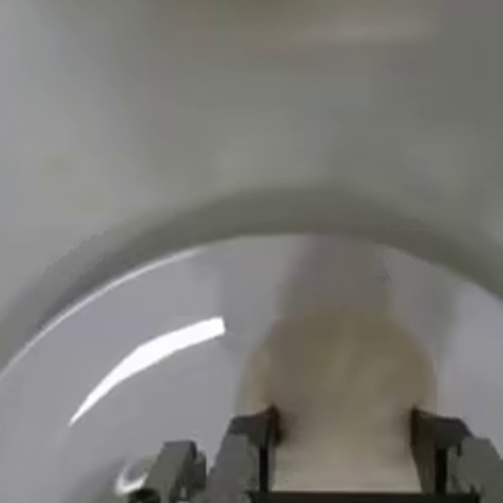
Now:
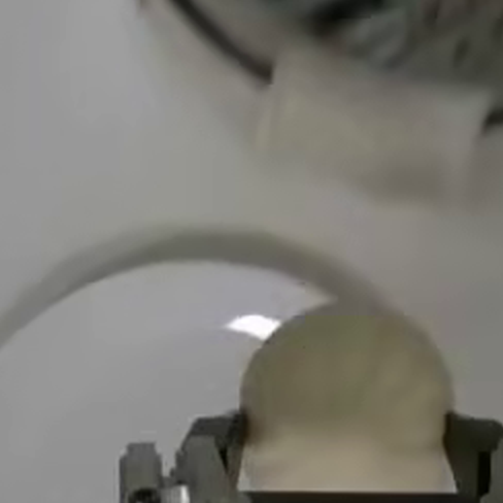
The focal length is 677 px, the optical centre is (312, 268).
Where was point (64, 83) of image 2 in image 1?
out of view
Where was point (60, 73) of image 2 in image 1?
out of view
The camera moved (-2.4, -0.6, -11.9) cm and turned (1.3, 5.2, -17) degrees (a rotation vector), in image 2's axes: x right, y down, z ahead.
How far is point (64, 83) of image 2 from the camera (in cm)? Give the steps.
In image 1: out of view, so can't triangulate
Estimated depth ≈ 41.3 cm
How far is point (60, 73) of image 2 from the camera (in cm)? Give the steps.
In image 1: out of view, so can't triangulate
Estimated depth ≈ 41.3 cm
